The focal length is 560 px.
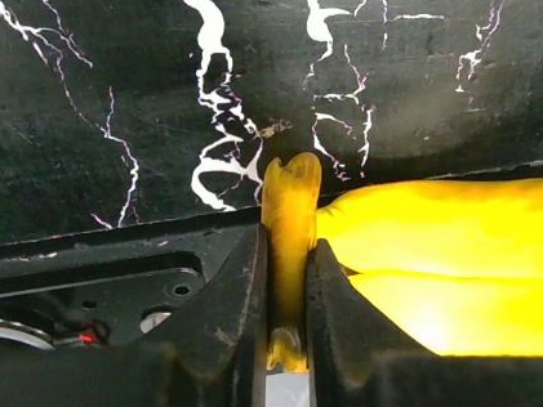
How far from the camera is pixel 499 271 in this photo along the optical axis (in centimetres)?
19.0

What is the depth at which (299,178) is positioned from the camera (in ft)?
0.446

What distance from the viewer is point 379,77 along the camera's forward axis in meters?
0.186

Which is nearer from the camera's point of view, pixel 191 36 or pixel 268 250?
pixel 268 250

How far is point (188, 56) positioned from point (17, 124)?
62 millimetres

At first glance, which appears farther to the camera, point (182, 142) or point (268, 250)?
point (182, 142)

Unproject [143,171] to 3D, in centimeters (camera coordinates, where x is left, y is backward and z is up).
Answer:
(4.6, -20.4, 1.2)

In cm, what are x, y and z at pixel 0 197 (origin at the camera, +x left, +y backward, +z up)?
(9.7, -20.5, 0.2)

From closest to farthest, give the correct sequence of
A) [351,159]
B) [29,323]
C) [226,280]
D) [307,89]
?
1. [226,280]
2. [307,89]
3. [351,159]
4. [29,323]

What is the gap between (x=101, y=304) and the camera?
257 millimetres

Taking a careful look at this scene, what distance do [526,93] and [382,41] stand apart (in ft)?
0.204

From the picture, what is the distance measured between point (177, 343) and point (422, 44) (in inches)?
5.45

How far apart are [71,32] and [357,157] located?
0.354 ft

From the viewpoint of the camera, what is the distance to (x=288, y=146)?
20.3cm

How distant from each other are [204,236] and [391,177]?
0.262ft

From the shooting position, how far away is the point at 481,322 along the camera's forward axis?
0.627 ft

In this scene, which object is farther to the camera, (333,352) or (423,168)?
(423,168)

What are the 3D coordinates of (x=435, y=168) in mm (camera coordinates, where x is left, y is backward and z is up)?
(-65, -219, 14)

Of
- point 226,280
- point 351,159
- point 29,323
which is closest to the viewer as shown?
point 226,280

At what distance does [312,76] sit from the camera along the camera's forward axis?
0.600 ft

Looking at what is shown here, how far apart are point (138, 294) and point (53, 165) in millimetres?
80

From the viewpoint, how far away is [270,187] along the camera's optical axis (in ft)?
0.453

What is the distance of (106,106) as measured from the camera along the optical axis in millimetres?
183
